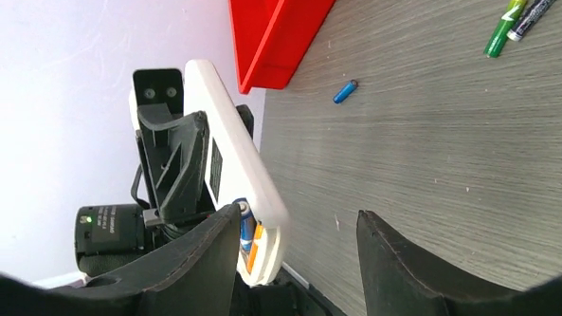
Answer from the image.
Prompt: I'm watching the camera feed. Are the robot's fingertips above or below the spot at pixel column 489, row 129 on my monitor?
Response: In the shot, the robot's fingertips are below the spot at pixel column 489, row 129.

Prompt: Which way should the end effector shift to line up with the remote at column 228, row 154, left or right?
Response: Looks like left.

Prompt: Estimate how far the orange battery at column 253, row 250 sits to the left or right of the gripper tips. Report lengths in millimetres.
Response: 21 mm to the left.

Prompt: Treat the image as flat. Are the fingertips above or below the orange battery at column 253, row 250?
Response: The fingertips appear above the orange battery at column 253, row 250 in the image.

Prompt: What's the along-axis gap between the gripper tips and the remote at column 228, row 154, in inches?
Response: 1.5 in.

